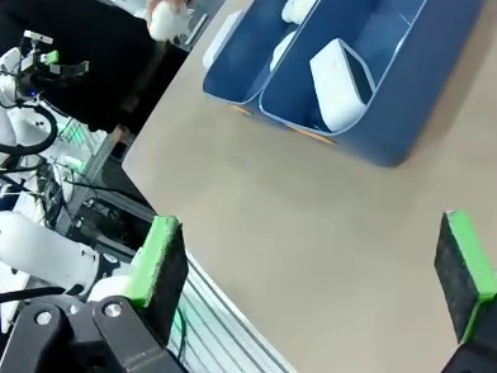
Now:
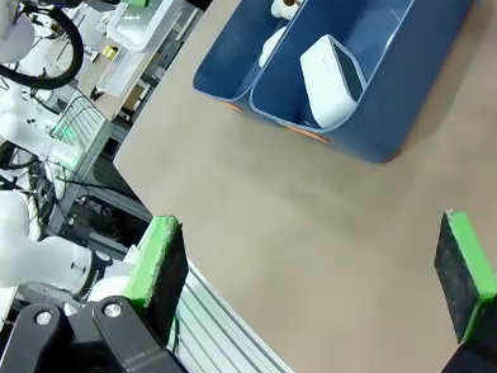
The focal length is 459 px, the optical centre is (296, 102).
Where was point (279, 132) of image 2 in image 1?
[288, 135]
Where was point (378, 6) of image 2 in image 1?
[388, 11]
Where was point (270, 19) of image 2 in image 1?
[280, 23]
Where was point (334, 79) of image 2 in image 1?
[343, 82]
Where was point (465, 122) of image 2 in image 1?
[475, 126]
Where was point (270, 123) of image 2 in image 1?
[279, 126]
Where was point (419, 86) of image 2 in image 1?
[428, 90]
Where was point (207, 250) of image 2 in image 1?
[214, 253]
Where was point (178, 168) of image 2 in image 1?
[186, 170]
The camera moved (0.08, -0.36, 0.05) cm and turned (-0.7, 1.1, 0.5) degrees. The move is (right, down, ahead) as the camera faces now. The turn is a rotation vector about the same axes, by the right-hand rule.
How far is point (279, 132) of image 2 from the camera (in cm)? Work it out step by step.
Match in image 1: (288, 135)
Lens distortion: small
With the camera's turn undone = (288, 135) rotated by (0.7, -1.1, -0.5) degrees = (279, 129)
Parallax in y = 129 - 132 = -3 px, too small to triangulate
Depth by eye: about 67.4 cm
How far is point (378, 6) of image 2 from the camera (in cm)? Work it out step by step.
Match in image 1: (388, 11)
Lens distortion: small
With the camera's turn undone = (388, 11) rotated by (0.7, -1.1, -0.5) degrees = (378, 5)
Parallax in y = 5 - 6 = -1 px, too small to triangulate
Depth by eye: about 65.4 cm
